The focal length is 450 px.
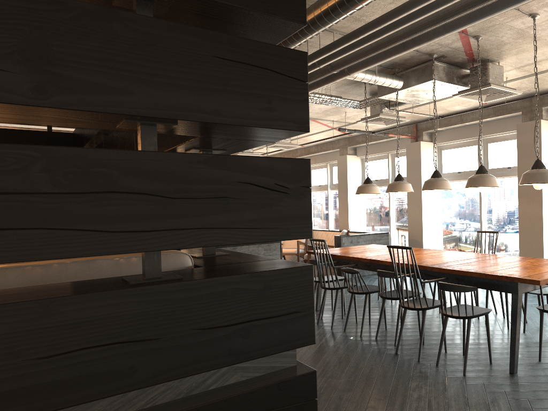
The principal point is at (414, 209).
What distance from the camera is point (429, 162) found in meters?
9.22

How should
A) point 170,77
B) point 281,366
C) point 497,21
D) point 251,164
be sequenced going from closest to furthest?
1. point 170,77
2. point 251,164
3. point 281,366
4. point 497,21

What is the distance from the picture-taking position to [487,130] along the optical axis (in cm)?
823

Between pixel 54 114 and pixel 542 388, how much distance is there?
10.8ft

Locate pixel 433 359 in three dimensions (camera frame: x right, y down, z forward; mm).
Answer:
(172, 1348, 4018)

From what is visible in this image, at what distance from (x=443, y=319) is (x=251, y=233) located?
9.88 ft

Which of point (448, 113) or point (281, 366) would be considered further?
point (448, 113)

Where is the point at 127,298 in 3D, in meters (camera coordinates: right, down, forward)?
(-0.80, 0.25, 1.24)

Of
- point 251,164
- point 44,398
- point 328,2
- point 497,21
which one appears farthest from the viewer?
point 497,21

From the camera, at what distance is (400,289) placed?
14.0ft

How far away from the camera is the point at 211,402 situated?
4.55 feet

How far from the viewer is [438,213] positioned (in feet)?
31.0

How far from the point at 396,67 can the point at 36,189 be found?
478 centimetres

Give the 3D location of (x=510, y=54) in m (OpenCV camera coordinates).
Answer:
(1.10, -1.80, 5.15)

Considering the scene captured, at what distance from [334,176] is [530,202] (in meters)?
6.90

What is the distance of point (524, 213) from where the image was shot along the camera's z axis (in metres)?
7.24

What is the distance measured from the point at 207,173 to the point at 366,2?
2.12 metres

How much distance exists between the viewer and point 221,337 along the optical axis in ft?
4.62

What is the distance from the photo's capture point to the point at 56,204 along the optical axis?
114 cm

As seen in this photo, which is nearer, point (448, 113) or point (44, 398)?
point (44, 398)

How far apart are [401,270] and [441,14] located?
2610 mm

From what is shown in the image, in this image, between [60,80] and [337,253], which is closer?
[60,80]

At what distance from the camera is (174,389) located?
1363mm
